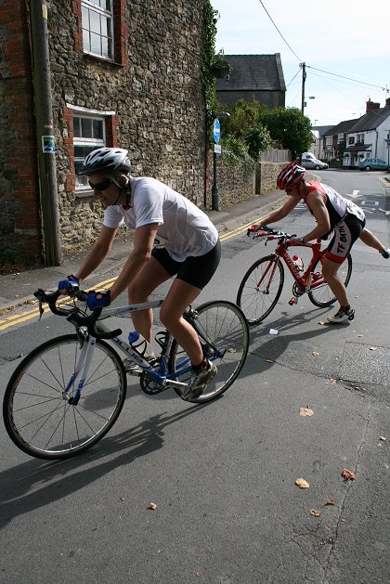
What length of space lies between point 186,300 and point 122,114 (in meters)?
8.99

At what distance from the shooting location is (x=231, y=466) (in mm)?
3197

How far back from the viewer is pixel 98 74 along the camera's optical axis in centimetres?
1023

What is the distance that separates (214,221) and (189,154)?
7.55 ft

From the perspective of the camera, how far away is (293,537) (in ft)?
8.48

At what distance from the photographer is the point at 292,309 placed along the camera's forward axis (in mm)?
6566

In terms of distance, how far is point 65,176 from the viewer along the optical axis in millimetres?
9516

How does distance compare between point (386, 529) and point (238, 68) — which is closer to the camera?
point (386, 529)

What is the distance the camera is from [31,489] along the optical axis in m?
2.96

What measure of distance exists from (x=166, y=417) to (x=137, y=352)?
2.11 ft

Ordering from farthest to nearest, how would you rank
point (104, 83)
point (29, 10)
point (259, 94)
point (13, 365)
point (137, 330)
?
1. point (259, 94)
2. point (104, 83)
3. point (29, 10)
4. point (13, 365)
5. point (137, 330)

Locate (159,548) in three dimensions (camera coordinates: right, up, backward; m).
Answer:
(-0.18, -1.29, -2.51)

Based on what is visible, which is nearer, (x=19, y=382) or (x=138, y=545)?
(x=138, y=545)

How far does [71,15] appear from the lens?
915 cm

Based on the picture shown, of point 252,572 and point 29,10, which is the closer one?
point 252,572

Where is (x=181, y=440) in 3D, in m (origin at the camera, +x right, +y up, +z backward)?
(-0.09, -1.04, -3.49)

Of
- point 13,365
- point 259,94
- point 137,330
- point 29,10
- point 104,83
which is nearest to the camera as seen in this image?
point 137,330

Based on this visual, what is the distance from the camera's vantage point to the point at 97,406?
149 inches

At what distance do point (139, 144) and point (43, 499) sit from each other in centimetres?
1053

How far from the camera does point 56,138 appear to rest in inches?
361

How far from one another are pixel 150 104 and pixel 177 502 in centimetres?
1136

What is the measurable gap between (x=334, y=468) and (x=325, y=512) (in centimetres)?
45

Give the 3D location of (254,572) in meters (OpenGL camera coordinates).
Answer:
(0.28, -1.32, -2.36)
